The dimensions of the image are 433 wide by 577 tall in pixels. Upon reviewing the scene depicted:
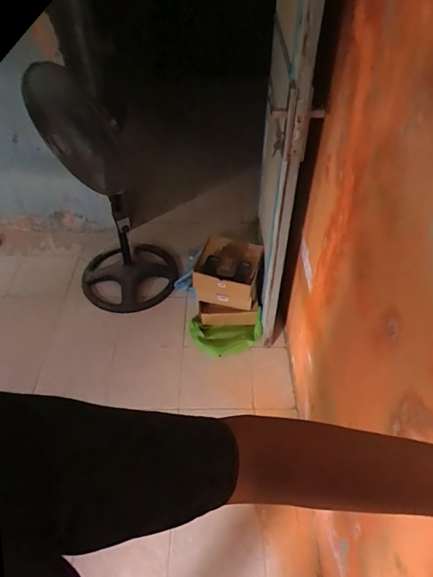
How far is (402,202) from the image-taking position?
0.69 m

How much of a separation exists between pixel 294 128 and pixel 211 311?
92.9 centimetres

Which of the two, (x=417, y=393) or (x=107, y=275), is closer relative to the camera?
(x=417, y=393)

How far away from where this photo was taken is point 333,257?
108.3cm

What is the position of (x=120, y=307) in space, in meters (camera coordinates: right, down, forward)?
(-0.457, 0.092, 1.939)

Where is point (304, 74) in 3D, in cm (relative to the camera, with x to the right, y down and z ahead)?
(23.0, -55.8, 106.1)

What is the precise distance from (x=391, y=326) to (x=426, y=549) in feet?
1.09

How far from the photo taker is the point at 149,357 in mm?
1869

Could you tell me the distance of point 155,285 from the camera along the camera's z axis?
2024 millimetres

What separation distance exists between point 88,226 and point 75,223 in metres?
0.07

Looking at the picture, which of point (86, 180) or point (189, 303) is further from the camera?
point (189, 303)

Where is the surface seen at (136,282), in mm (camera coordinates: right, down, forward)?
(-396, -31, 2026)

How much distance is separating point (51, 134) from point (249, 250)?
86.4cm

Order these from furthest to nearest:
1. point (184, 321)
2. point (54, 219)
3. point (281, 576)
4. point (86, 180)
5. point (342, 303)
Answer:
point (54, 219) → point (184, 321) → point (86, 180) → point (281, 576) → point (342, 303)

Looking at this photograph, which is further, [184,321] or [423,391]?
[184,321]

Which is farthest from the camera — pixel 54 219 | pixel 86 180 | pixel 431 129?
pixel 54 219

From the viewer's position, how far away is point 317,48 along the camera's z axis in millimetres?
1041

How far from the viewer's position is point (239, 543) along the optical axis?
4.177 ft

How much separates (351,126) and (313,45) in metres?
0.24

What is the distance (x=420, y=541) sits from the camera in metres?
0.60

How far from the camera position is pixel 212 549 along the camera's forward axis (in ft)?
4.15

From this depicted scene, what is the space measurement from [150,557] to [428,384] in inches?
42.32

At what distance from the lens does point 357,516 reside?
2.922 feet
